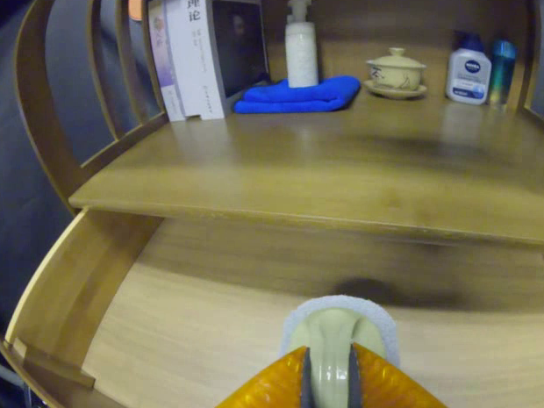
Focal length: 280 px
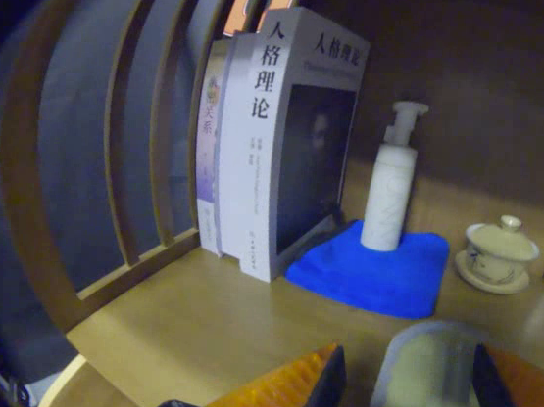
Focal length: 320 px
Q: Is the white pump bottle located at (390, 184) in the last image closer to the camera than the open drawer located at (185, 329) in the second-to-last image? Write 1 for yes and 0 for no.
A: 0
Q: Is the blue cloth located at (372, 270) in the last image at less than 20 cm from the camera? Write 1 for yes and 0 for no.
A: 0
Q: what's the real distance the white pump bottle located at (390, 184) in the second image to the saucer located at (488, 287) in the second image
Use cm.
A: 16.1 cm
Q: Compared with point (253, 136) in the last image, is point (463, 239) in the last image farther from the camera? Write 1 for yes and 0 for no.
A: 1
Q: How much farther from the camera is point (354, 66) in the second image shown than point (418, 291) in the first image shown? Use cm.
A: 9.8 cm
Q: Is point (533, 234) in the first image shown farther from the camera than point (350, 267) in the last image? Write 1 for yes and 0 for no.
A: 0
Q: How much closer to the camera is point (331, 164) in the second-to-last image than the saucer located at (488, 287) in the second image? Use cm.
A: 4.0 cm
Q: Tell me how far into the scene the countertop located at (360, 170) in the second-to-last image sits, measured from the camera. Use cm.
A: 19.1 cm
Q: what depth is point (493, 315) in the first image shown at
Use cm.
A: 16.3 cm
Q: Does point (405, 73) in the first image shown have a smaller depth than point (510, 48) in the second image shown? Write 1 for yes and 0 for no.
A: 0
